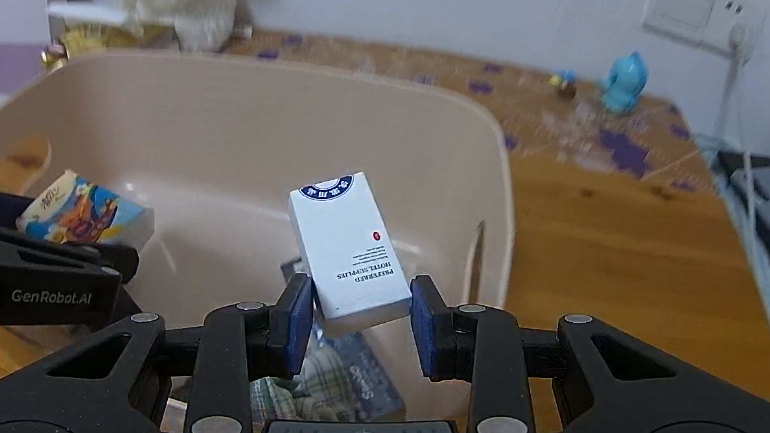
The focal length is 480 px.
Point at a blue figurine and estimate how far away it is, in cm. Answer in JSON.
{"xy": [626, 79], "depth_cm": 47.5}
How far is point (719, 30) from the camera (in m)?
0.468
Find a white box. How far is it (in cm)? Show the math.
Position in the image: (338, 225)
Endpoints: (308, 265), (389, 240)
Apparent span = sqrt((389 - 308)^2 + (265 - 240)^2) = 85 px
True span ≈ 2.7 cm
Depth = focal length * true span / apparent span = 480 * 2.7 / 85 = 15.2 cm
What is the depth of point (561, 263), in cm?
32.8
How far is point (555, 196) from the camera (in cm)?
38.5
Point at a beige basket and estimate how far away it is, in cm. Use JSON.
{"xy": [209, 140], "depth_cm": 32.1}
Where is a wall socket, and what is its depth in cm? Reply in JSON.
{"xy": [691, 6], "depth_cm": 46.5}
